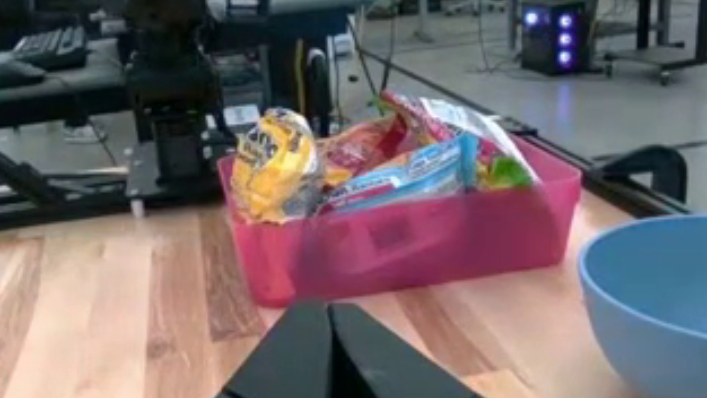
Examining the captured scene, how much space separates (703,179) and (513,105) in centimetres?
146.3

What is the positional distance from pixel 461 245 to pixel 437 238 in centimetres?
2.0

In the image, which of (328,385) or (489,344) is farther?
(489,344)

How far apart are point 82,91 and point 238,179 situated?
688 mm

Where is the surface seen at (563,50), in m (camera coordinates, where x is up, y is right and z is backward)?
(1.002, 1.402, -5.222)

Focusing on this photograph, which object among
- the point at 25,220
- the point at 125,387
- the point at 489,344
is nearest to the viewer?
the point at 125,387

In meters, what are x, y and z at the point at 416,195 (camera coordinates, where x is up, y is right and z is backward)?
(0.002, 0.041, -0.511)

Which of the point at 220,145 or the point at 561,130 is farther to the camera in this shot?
the point at 561,130

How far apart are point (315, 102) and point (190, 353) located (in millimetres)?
1196

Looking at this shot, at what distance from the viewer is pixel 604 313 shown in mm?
369

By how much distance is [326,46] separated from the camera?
1.55 metres

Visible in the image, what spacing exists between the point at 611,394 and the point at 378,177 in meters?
0.20

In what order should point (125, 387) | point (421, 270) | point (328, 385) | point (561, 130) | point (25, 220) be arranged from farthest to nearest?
point (561, 130) > point (25, 220) > point (421, 270) > point (125, 387) > point (328, 385)

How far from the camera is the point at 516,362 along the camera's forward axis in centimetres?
44.7

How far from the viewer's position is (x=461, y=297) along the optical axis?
527 millimetres

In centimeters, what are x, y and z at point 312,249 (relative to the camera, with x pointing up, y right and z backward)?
(-3.5, -2.9, -51.0)

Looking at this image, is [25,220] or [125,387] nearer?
[125,387]

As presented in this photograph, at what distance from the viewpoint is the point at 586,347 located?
1.509 ft

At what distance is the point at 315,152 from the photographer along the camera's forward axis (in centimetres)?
50.3

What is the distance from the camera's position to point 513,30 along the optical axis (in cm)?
562.0

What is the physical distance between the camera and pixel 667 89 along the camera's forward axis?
4612 millimetres

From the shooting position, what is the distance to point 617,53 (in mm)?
5192

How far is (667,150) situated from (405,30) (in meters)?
5.51
